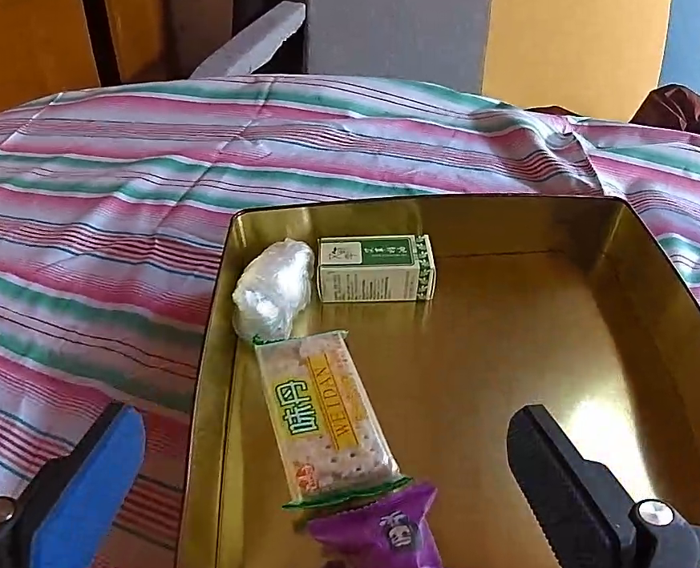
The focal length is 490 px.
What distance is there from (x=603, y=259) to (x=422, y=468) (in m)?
0.214

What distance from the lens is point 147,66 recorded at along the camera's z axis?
1136 millimetres

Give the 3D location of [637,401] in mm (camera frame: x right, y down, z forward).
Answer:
(176, 73, 258)

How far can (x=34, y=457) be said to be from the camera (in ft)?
0.747

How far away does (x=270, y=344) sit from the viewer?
267mm

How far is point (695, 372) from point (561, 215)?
0.471 ft

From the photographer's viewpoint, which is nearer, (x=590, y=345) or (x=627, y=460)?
(x=627, y=460)

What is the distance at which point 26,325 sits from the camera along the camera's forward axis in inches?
11.77

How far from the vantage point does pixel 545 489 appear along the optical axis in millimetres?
90

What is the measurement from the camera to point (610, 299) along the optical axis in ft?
1.035

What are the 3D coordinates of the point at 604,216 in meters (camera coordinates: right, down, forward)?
(0.184, -0.047, 0.319)

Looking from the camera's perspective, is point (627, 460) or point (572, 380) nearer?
point (627, 460)

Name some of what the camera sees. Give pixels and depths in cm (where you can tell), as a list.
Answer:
- green-and-white box (374, 267): 29.5 cm
- gold tin tray (681, 349): 25.4 cm
- clear plastic wad (273, 286)
- cracker pack (322, 414): 23.4 cm

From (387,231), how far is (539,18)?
771mm

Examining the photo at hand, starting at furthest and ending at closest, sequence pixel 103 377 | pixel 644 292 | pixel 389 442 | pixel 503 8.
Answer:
1. pixel 503 8
2. pixel 644 292
3. pixel 103 377
4. pixel 389 442

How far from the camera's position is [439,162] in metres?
0.433

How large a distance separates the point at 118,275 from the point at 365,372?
0.647 ft

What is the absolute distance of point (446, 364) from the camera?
0.283 m
